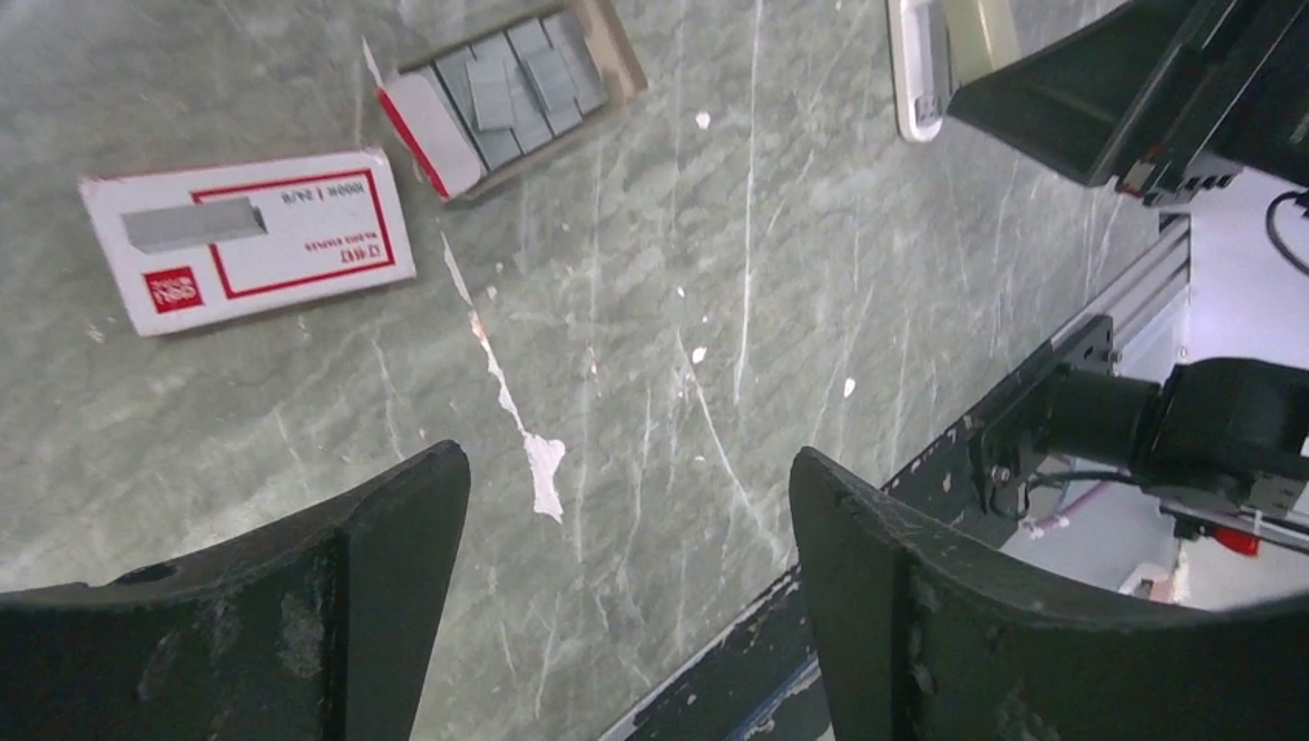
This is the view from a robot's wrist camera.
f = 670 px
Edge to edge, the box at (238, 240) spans 3.6 cm.
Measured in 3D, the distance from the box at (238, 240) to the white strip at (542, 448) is 12.0 cm.
